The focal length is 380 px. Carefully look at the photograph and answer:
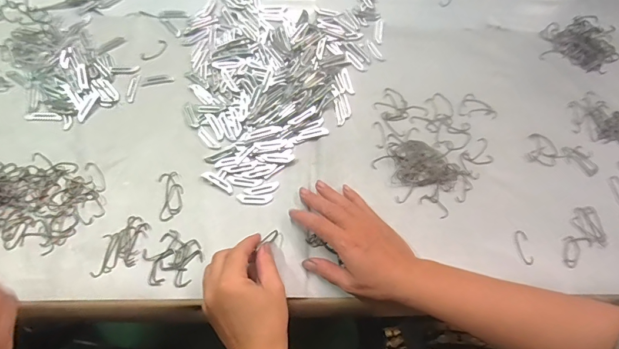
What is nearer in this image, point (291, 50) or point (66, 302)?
point (66, 302)

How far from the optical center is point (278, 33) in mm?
531

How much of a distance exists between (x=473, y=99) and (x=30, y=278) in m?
0.565

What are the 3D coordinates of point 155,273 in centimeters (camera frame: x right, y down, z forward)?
(-16.8, 11.0, 42.8)

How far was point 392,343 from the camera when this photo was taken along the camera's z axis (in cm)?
43.2

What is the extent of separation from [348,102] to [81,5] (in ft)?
1.338

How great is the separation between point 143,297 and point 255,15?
398 millimetres

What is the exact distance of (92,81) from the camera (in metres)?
0.516

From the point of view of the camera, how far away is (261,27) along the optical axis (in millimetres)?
545

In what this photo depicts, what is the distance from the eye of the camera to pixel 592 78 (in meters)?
0.497

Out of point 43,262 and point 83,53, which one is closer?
point 43,262

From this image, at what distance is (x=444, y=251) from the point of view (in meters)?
0.419

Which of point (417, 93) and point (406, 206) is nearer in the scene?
point (406, 206)

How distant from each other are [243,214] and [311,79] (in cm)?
19.5

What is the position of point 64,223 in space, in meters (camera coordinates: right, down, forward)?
(-0.277, 0.056, 0.453)

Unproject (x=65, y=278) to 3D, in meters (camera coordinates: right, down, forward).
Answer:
(-0.263, 0.113, 0.429)

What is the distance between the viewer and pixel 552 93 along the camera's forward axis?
1.641ft

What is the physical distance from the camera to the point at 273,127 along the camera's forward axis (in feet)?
1.574

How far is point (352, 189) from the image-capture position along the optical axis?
1.477 feet

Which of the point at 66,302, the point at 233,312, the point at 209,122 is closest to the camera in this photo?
the point at 233,312

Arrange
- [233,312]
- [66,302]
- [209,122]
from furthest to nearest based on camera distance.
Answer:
[209,122] → [66,302] → [233,312]

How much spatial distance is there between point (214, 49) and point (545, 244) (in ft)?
1.601

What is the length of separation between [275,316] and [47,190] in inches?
12.52
